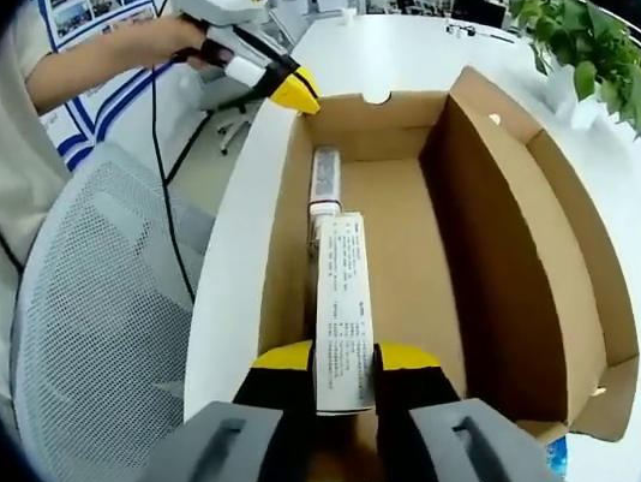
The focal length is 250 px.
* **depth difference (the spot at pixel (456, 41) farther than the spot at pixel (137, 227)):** 0.365 meters
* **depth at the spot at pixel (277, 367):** 0.090 meters
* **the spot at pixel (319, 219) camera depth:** 0.221 meters
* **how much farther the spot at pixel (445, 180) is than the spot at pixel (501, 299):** 0.092 meters
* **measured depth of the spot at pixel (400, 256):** 0.216 meters
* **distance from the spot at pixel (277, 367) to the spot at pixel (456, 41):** 1.001 meters
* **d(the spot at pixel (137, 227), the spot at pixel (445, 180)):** 0.320 meters
